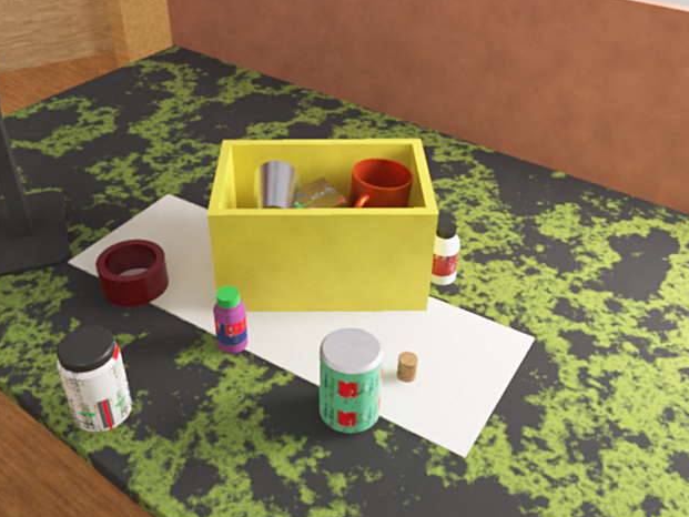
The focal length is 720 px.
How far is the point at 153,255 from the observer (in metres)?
1.080

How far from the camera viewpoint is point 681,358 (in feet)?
3.241

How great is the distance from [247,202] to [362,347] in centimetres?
40.6

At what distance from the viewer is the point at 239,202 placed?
3.754 feet

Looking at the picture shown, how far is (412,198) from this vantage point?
109.9cm

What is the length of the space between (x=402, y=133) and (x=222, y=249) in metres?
0.627

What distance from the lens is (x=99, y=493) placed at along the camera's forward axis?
6.127 feet

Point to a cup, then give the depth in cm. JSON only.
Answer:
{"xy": [275, 185], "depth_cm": 99.0}

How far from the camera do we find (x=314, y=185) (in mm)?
1058

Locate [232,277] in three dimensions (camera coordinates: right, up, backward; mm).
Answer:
(-156, -27, -998)

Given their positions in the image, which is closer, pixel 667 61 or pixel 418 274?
pixel 418 274

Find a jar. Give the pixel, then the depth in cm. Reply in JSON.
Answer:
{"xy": [93, 378], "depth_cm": 80.7}

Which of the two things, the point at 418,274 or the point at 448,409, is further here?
the point at 418,274

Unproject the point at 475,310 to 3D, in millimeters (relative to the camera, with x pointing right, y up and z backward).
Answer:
(189, -74, -1055)

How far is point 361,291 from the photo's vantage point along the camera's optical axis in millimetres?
1020

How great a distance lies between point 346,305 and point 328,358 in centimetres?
22.5

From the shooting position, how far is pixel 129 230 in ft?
3.905

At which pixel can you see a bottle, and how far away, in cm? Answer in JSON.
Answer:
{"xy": [445, 253], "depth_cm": 106.2}

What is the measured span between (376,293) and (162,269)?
1.032 ft
